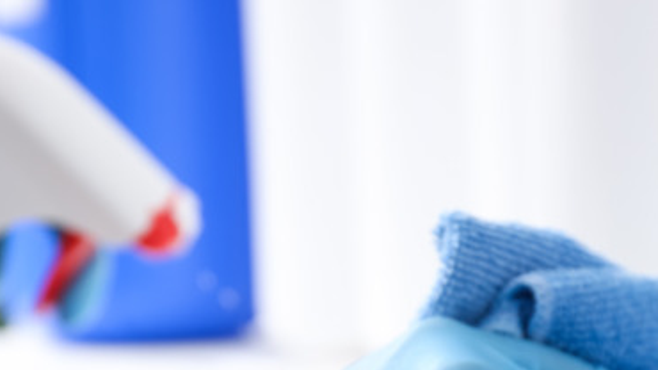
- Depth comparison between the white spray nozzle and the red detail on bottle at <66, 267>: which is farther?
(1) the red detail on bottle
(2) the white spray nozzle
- 1
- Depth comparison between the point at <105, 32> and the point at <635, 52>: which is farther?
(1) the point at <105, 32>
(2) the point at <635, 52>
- 1
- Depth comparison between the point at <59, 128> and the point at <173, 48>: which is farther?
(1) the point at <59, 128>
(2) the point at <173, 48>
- 2
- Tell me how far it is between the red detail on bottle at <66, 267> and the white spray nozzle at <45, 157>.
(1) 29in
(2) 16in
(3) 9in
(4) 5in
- 4
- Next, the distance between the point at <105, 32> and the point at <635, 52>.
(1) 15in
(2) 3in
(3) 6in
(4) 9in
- 1
